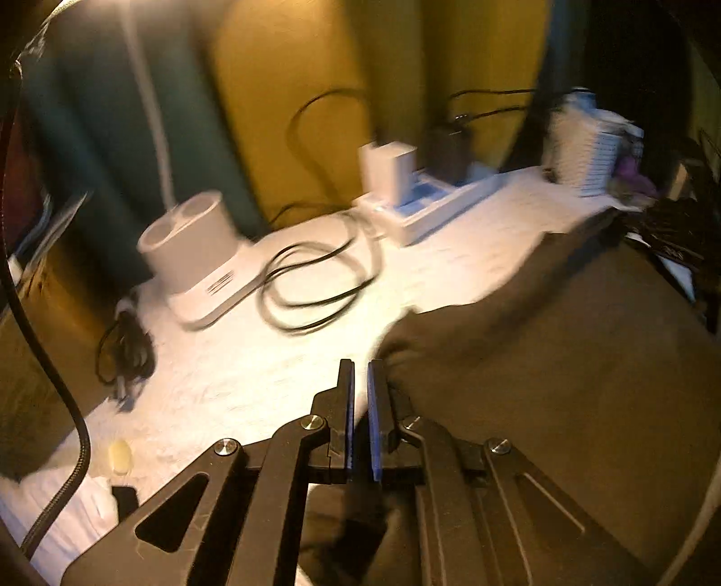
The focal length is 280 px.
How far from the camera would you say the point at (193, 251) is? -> About 21.5 cm
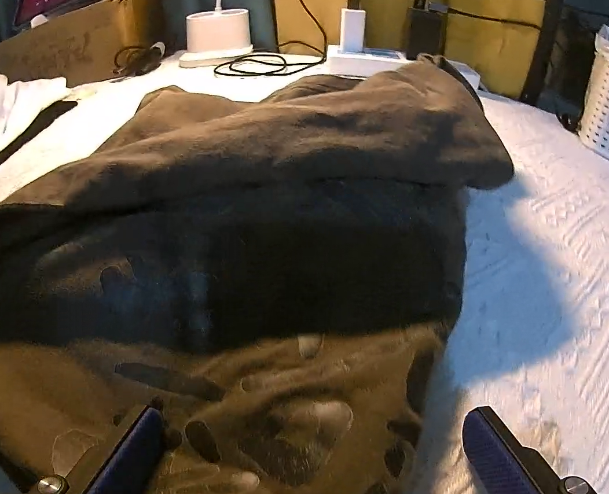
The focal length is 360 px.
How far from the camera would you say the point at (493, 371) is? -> About 12.1 cm
